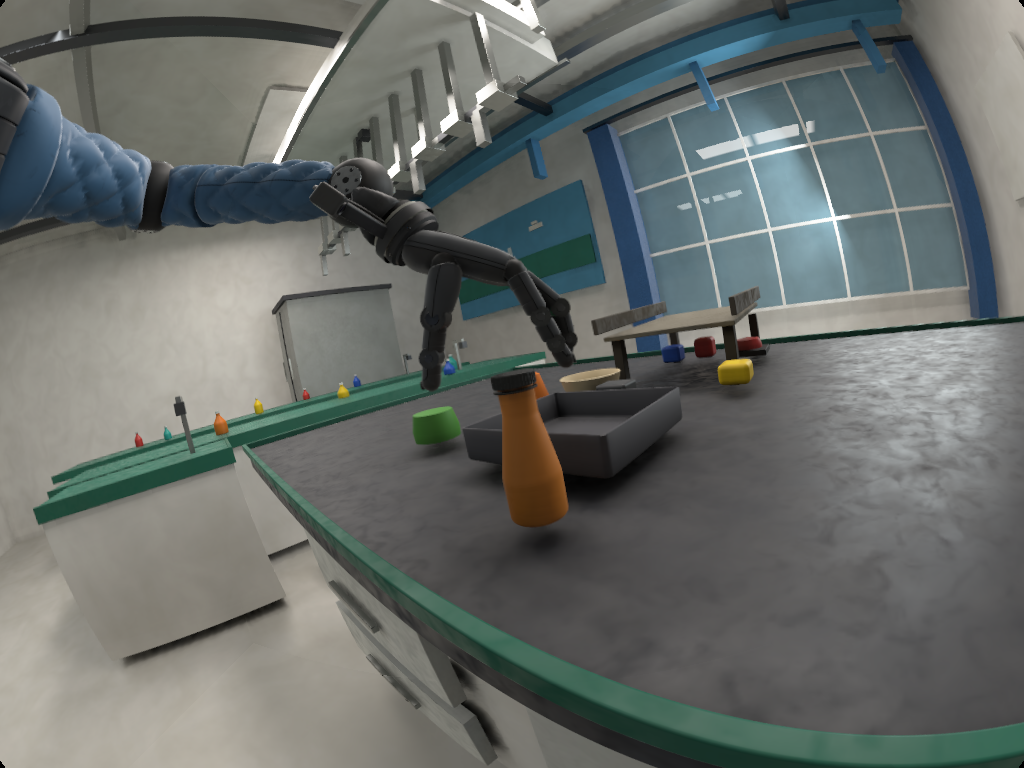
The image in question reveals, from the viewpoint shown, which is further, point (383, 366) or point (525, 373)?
point (383, 366)

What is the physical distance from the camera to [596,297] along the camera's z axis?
5.121 m

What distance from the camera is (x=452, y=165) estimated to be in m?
5.394

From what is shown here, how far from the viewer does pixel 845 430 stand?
12.77 inches

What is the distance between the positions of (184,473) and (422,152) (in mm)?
2545

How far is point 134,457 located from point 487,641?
3198mm

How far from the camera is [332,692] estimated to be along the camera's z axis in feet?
3.070

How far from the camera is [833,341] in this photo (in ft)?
2.886

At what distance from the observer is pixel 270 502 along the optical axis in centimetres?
199.7

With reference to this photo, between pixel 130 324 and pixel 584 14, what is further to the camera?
pixel 130 324

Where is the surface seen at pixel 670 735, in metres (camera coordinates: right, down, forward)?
(0.059, 0.130, 0.090)

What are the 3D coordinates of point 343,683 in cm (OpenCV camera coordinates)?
(-60.5, 107.6, 98.6)

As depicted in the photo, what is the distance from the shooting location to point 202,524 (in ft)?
4.084

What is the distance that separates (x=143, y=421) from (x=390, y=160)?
5.016 m

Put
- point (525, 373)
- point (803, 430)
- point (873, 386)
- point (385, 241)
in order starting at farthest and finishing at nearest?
point (873, 386)
point (803, 430)
point (385, 241)
point (525, 373)

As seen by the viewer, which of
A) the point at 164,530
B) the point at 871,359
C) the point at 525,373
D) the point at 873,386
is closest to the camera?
the point at 525,373

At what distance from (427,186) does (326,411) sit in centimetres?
508.9

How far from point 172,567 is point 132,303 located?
513.6 centimetres

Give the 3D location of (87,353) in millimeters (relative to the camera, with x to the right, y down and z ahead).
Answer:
(-6049, -435, 3006)

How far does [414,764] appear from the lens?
0.657 m

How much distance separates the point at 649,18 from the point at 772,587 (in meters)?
4.383

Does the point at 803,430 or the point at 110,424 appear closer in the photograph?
the point at 803,430

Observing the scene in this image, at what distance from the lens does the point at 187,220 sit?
0.300 meters
